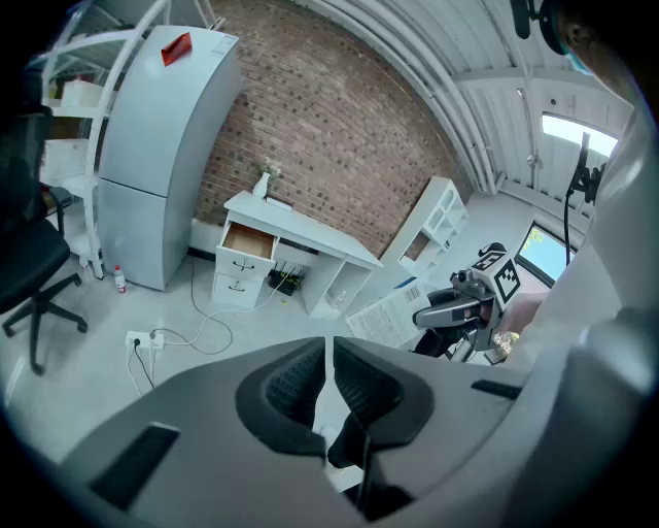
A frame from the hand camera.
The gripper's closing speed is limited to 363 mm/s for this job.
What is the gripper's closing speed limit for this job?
The closing speed limit is 363 mm/s.
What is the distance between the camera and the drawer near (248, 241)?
0.99 m
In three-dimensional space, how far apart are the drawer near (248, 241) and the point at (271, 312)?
0.69 m
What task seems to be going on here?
It isn't certain, but someone seems to be using gripper devices near a desk with an open drawer, perhaps to open or close it or move items.
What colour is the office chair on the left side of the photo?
The office chair is black.
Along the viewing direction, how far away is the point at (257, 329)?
1.10 m
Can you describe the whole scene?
A wide-angle camera looks past a gripper's dark fingers into a room with a brick wall and a pale floor. There is a tall fridge, a white desk with its top drawer open, a white shelf unit and a black office chair. Cables run across the floor, and another gripper-like device with black and white square markers is on the right.
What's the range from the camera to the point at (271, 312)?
1.32 m
